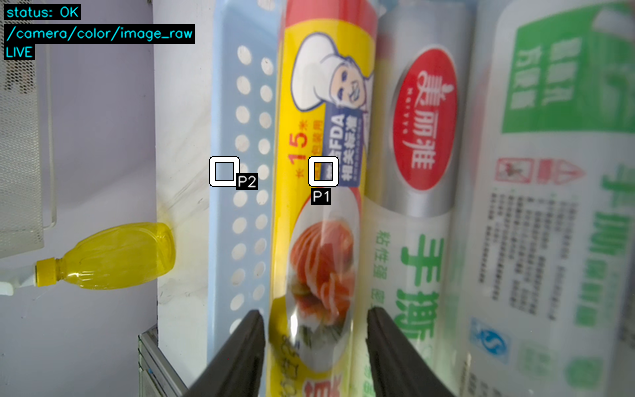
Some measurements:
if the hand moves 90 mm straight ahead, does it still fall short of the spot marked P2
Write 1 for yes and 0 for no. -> 0
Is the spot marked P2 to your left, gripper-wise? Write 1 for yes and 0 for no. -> 1
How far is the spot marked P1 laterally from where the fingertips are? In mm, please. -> right by 3 mm
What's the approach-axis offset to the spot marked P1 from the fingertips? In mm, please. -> 13 mm
